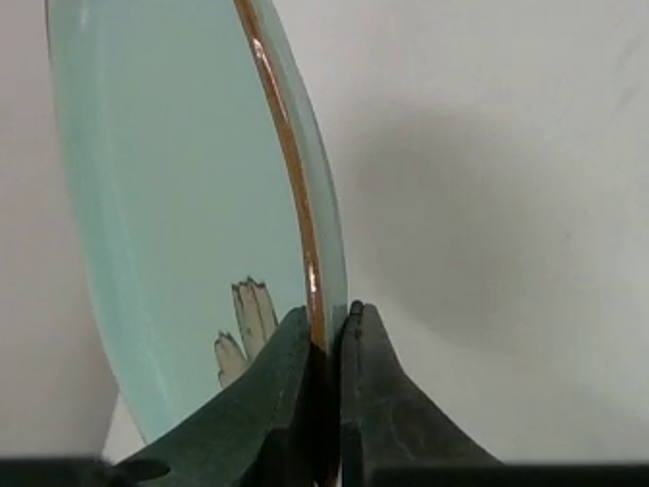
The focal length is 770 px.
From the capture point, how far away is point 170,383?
0.779 ft

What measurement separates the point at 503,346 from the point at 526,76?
10.7 centimetres

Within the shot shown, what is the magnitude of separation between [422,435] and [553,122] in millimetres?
223

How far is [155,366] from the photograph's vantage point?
242 millimetres

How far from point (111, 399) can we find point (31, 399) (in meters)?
0.062

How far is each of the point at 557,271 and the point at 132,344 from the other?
149 mm

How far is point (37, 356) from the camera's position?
59.7 centimetres

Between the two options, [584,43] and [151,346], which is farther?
[584,43]

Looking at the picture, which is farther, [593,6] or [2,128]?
[2,128]

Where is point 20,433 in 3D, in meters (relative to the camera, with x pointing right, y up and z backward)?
(-0.237, -0.149, -0.610)

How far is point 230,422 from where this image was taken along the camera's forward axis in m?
0.090

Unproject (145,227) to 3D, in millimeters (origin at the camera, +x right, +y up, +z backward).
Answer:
(-53, 5, -231)

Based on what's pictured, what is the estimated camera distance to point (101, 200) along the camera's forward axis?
249mm

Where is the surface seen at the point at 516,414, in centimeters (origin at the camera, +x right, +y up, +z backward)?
(7.0, -6.2, -27.6)

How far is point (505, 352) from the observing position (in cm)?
28.5

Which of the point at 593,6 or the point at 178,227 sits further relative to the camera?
the point at 593,6

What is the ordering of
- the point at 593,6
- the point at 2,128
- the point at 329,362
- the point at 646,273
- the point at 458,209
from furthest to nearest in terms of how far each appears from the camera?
the point at 2,128 → the point at 458,209 → the point at 593,6 → the point at 646,273 → the point at 329,362

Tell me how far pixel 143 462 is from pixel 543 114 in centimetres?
24.4

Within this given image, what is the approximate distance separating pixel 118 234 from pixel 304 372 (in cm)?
15.4

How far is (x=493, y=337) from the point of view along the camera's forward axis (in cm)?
29.2

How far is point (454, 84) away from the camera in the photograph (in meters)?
0.334

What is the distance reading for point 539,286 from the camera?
0.908 ft

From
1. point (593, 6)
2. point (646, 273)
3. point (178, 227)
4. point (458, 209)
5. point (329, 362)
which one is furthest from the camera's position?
point (458, 209)
